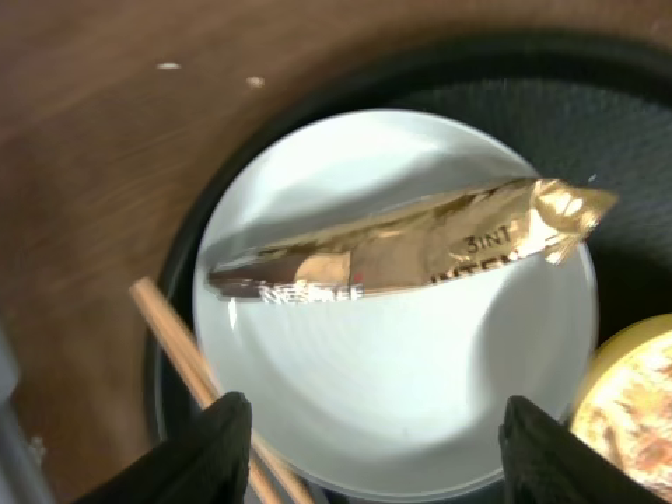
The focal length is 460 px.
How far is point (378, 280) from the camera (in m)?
0.192
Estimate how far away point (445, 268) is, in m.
0.182
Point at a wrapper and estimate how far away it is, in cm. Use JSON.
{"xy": [465, 231], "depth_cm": 18.1}
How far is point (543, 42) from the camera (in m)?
0.186
